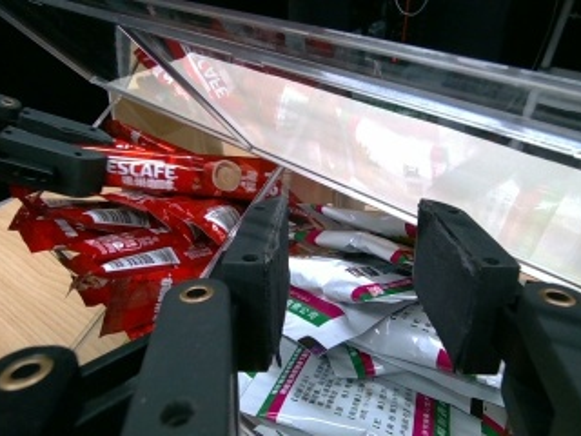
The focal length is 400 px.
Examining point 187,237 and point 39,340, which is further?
point 39,340

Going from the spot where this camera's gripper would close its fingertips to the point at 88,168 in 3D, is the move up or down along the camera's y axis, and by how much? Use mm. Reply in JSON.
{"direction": "up", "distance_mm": 29}

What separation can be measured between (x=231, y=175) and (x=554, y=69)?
1752mm

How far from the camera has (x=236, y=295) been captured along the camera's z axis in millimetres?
76

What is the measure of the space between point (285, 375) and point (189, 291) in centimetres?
8.8

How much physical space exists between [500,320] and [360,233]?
0.105 meters

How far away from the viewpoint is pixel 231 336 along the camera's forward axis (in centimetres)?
6.4

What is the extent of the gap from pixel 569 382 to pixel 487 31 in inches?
62.61

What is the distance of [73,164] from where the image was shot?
17.7 cm

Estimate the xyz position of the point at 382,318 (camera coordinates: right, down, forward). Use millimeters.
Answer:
(34, 37, 144)

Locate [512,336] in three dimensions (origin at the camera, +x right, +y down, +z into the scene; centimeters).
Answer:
(3.8, 2.0, 6.4)

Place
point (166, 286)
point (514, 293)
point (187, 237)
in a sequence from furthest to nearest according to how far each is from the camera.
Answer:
point (187, 237) > point (166, 286) > point (514, 293)

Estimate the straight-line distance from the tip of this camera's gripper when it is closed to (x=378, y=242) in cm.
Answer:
5.4

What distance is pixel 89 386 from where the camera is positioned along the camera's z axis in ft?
0.225

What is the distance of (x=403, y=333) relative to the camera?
14.0 centimetres

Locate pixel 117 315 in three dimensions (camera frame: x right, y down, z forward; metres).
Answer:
(-0.067, 0.038, 0.159)

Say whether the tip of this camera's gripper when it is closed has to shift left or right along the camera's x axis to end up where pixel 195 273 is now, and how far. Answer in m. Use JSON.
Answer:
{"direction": "left", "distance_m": 0.058}

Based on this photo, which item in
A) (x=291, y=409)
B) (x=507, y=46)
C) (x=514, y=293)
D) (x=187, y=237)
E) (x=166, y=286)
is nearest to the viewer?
(x=514, y=293)

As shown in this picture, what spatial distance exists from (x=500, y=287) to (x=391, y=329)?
85 mm

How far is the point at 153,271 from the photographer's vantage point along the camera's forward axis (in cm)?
16.4

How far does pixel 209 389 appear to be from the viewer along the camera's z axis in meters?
0.053

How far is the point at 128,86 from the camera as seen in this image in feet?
0.722

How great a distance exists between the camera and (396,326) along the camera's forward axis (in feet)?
0.467

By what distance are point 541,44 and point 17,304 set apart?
1837 millimetres

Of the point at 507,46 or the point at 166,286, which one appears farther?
the point at 507,46

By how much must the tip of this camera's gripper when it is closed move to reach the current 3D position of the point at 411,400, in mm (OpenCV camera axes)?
(27, 61, 31)

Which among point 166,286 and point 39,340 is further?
point 39,340
